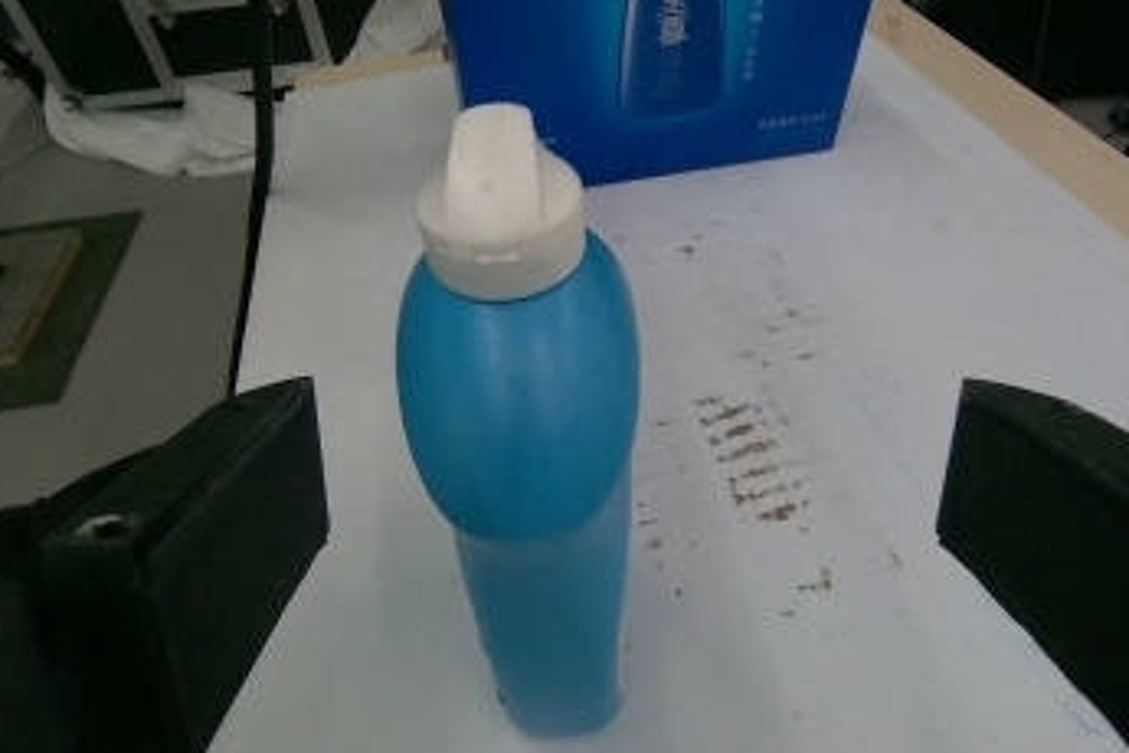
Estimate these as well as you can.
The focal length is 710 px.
The bottle located at <515, 319> is roughly 5 centimetres across.
In the comparison between the blue box and the bottle located at <515, 319>, the closer to the camera is the bottle.
